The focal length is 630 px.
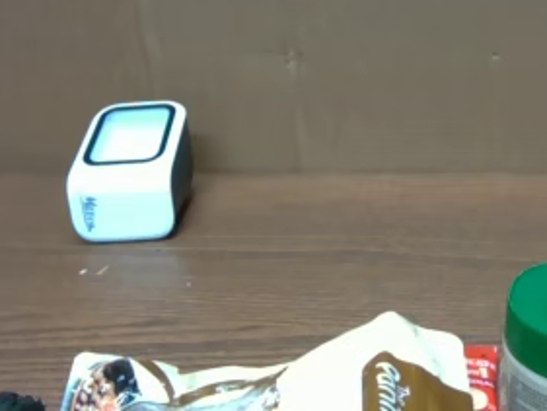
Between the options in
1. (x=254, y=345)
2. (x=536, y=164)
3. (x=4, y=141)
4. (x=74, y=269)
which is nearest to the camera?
(x=254, y=345)

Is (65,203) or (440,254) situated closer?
(440,254)

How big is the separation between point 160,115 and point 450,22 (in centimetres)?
27.3

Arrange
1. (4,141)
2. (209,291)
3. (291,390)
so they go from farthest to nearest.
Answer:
1. (4,141)
2. (209,291)
3. (291,390)

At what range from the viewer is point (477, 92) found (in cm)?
55.6

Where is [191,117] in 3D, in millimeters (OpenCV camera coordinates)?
(-81, -90, 660)

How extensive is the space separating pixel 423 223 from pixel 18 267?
13.16 inches

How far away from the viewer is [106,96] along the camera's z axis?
68.2 centimetres

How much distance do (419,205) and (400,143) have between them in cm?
8.2

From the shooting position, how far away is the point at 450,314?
1.325 ft

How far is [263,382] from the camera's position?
12.82 inches

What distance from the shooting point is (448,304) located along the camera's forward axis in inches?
16.25

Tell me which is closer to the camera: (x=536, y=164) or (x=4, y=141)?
(x=536, y=164)

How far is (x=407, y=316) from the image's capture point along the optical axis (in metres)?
0.408

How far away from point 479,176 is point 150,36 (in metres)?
0.348

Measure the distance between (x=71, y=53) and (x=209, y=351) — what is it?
0.399m

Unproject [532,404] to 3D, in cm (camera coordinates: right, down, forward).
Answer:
(11.4, 8.7, 26.6)

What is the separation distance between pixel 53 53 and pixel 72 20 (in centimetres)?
4.6

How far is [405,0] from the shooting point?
0.543 meters

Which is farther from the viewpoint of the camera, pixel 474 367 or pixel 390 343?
pixel 474 367

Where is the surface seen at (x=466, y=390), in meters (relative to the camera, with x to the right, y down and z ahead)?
(0.094, 0.090, 0.297)

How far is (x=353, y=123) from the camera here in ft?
1.993

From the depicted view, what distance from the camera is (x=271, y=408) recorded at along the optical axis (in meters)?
0.306
